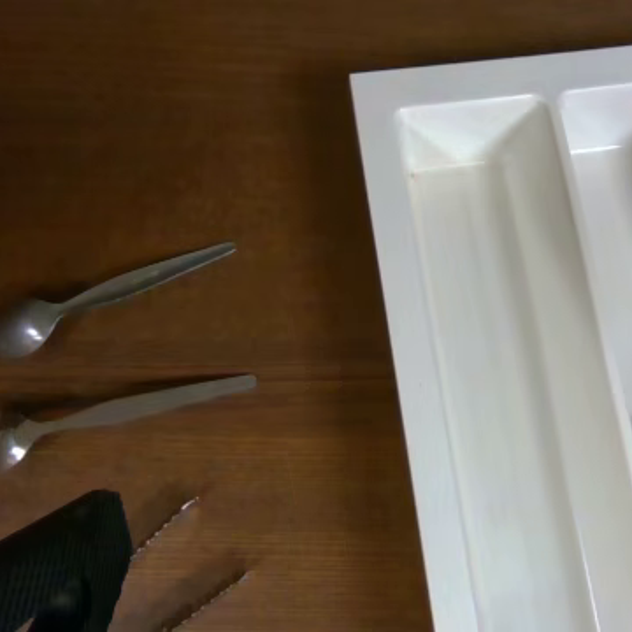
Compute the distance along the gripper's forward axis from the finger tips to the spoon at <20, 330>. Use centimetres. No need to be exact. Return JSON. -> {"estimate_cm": 17}
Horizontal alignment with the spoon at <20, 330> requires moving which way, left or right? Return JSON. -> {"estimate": "left"}
